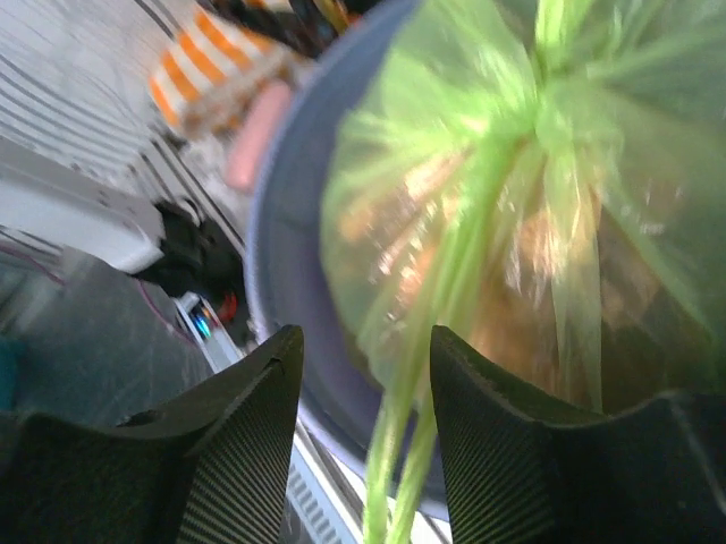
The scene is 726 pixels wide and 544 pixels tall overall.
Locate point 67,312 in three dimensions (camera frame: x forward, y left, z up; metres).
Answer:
(0.729, 0.498, -0.057)

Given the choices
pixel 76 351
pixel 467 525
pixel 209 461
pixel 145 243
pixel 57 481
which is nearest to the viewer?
pixel 57 481

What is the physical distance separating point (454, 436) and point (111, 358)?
690 mm

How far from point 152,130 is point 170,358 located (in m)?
0.406

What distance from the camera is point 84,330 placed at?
700 mm

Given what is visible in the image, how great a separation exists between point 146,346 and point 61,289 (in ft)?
0.824

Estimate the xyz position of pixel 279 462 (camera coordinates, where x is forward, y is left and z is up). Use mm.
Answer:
(109, 21, -46)

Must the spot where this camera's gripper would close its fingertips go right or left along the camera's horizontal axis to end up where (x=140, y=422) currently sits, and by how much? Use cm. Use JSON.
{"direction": "left", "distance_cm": 3.6}

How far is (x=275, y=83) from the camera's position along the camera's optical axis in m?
0.620

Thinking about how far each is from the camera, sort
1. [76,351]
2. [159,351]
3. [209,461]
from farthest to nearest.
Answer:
[76,351] > [159,351] > [209,461]

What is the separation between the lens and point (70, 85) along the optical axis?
63.2 centimetres

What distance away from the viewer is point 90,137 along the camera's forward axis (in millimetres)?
696

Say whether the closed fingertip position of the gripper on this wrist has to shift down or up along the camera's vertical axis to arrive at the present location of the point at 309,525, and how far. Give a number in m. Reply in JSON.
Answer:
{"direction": "down", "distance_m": 0.217}

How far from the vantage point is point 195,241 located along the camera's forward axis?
49.8cm

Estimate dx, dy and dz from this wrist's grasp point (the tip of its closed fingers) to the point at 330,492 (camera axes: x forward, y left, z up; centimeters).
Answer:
(27.0, 3.3, -18.7)

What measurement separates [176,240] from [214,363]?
7.33 inches

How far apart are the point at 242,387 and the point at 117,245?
14.68 inches

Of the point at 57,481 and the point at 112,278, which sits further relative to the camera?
the point at 112,278

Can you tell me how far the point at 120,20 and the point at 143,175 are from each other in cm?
23.0

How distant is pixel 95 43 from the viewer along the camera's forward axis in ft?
2.027

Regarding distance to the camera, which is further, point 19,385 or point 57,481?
point 19,385

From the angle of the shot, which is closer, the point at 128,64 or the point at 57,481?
the point at 57,481

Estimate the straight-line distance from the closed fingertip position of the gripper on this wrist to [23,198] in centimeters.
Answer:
31.2

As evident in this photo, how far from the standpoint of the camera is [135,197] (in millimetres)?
417

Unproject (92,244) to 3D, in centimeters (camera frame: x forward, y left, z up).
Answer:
(38.5, 24.1, 3.0)

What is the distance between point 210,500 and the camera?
0.063m

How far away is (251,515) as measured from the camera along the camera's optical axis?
8.3 centimetres
